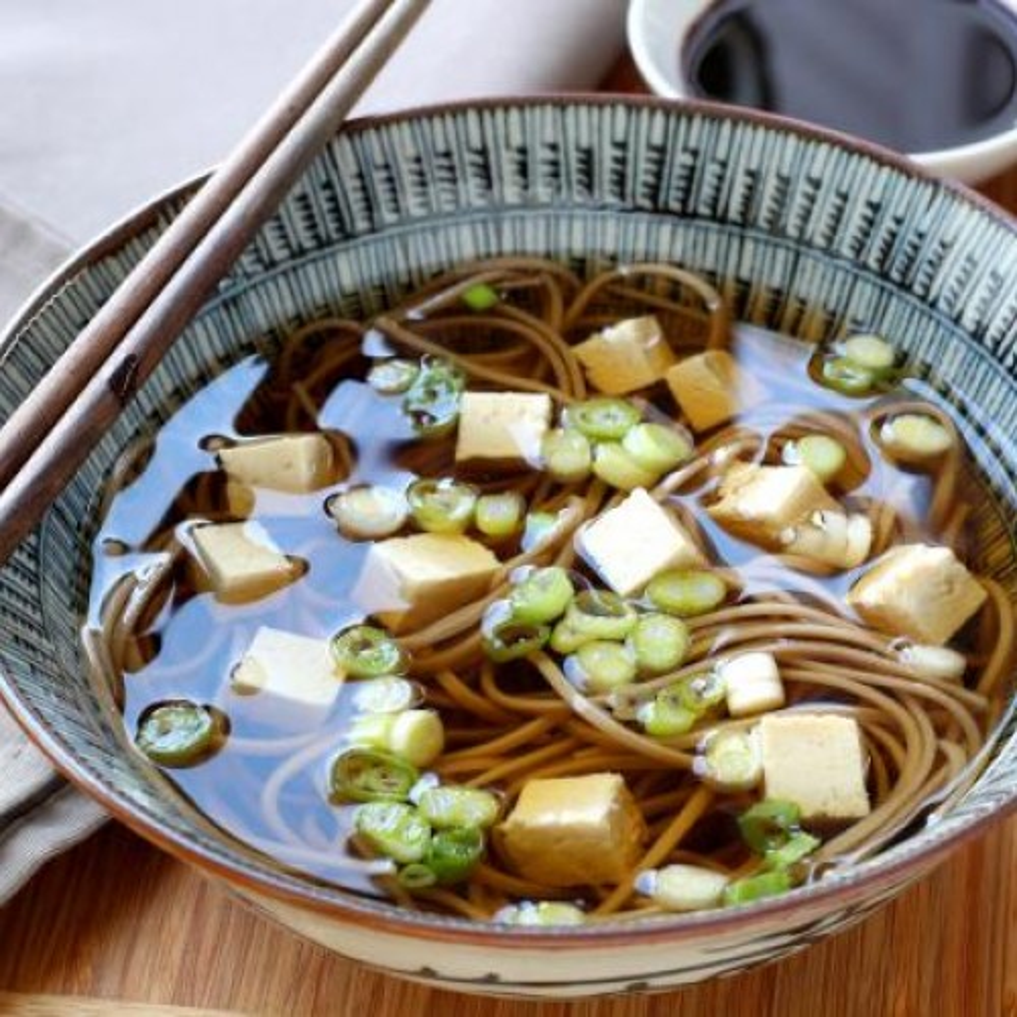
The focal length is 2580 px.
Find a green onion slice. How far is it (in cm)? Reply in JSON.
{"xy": [180, 733], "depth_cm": 39.0}
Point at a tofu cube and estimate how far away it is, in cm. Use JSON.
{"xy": [422, 578], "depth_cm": 40.5}
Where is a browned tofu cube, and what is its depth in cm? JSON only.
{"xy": [574, 830], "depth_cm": 37.3}
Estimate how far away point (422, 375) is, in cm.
44.4
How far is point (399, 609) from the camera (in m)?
0.407
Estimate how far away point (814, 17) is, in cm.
51.7
